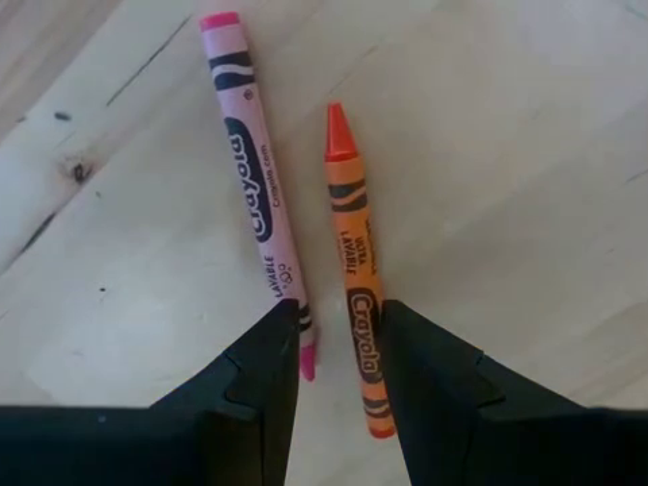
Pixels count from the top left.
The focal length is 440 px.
Query: Distance of the surface at column 208, row 74 from the lens, in cm? Format: JSON
Result: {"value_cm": 9.4}
Query: What distance separates the surface at column 340, row 91 from the camera, in cm? Format: JSON
Result: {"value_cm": 9.5}
Query: Say how far the surface at column 340, row 91 is from the surface at column 201, row 223. (Unit: cm) Format: JSON
Result: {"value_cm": 4.6}
Query: Need depth of the surface at column 401, row 76 from the camera. (Unit: cm) Format: JSON
Result: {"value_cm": 9.4}
Query: Measure the surface at column 208, row 74 to the surface at column 401, row 76, straight line. (Unit: cm) Format: JSON
Result: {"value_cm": 4.1}
Query: What's the as-the-crow-flies distance from the surface at column 367, row 168 to the surface at column 327, row 80, in cm? Format: JSON
Result: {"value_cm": 2.1}
Query: Give me the depth of the surface at column 327, row 80. (Unit: cm) Format: JSON
Result: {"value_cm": 9.4}
